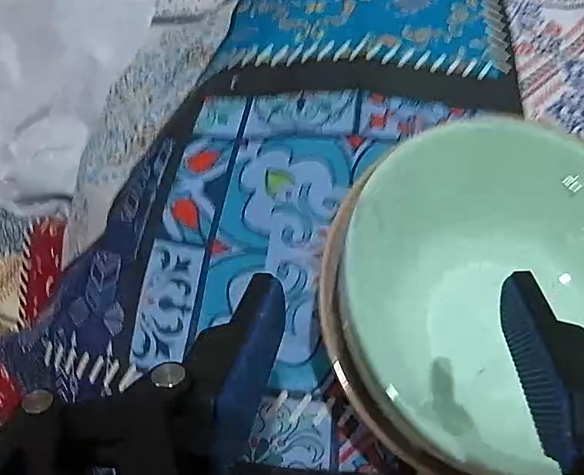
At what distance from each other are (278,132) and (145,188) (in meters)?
0.079

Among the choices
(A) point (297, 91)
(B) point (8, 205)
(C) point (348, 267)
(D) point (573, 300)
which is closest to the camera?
(C) point (348, 267)

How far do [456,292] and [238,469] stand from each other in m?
0.117

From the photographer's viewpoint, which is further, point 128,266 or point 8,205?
point 8,205

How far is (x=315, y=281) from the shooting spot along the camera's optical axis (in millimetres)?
212

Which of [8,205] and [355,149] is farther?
[8,205]

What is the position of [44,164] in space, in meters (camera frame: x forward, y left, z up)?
(0.436, 0.259, 0.063)

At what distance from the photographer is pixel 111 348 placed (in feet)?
0.696

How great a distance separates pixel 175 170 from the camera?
0.829ft

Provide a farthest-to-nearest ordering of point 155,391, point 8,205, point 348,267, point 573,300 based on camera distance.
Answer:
1. point 8,205
2. point 573,300
3. point 348,267
4. point 155,391

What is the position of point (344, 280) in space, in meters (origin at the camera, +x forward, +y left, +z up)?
(0.140, -0.015, -0.013)

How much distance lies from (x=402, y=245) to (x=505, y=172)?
55 mm

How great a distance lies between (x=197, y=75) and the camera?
1.094ft

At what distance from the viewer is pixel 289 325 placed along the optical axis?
0.675 ft

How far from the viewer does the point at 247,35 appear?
31.2cm

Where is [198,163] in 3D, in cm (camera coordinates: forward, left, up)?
(25.2, 5.2, 3.8)

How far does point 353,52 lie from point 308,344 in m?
0.169

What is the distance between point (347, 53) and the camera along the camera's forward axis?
0.869ft

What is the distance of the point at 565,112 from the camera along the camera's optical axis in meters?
0.243

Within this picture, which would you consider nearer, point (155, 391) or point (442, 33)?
point (155, 391)

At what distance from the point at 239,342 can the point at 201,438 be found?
24 mm

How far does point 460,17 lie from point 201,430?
0.296 meters

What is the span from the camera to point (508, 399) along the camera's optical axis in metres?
0.160
